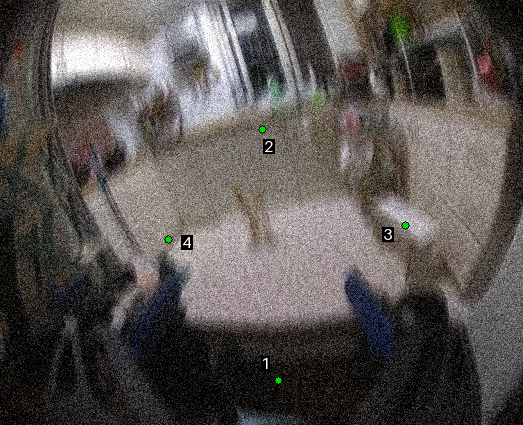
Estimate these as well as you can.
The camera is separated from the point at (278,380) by 22.0 inches.
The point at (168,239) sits 62.8 inches from the camera.
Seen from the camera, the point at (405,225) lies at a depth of 29.0 inches.
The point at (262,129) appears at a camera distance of 50.1 inches.
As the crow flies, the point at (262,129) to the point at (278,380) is 55.0 inches.
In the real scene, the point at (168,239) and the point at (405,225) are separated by 66.5 inches, point to point.
